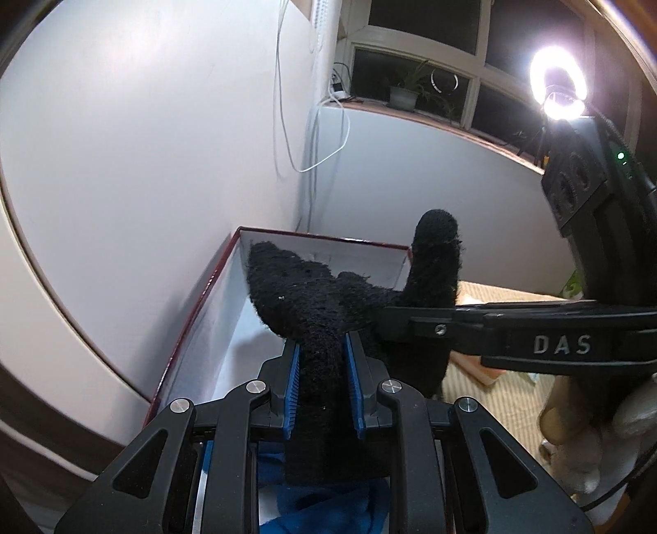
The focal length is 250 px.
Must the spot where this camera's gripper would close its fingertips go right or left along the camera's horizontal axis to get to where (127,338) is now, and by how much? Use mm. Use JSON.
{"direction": "left", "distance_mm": 120}

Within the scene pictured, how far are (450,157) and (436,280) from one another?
578 mm

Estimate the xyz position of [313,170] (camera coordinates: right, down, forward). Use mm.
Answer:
(-30, -276, 638)

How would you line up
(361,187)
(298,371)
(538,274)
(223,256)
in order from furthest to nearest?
(538,274), (361,187), (223,256), (298,371)

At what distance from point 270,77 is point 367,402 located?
349 millimetres

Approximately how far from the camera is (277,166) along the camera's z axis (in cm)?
37.8

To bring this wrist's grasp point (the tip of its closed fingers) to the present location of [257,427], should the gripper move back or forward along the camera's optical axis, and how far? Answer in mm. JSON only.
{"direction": "back", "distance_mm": 65}

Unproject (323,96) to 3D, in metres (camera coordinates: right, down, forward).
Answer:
(-0.002, -0.482, 0.568)

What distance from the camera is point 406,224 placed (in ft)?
2.309

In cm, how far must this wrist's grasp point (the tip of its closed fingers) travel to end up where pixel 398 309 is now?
4.3

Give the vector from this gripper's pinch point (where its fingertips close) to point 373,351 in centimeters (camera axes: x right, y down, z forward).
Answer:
(2.8, 0.9, 0.6)

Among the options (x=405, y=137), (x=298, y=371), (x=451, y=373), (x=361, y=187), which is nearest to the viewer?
(x=298, y=371)

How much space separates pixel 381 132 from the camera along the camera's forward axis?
546 mm

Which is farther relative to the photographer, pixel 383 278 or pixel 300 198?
pixel 300 198

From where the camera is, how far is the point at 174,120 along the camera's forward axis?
121mm

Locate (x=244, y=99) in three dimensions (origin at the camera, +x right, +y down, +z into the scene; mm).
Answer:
(-83, -178, 205)

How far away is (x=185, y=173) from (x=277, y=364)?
5.87 inches

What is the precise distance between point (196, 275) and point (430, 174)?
61.5cm

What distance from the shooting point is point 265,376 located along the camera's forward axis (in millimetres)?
86

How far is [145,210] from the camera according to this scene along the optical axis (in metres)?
0.121

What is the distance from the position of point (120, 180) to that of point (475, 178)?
0.740m

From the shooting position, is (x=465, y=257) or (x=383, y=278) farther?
(x=465, y=257)

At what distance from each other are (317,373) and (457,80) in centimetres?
148.0

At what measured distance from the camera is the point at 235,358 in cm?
25.5

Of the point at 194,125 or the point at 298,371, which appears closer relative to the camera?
the point at 298,371

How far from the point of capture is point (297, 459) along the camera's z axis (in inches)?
3.81

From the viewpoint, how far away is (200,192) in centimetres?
18.2
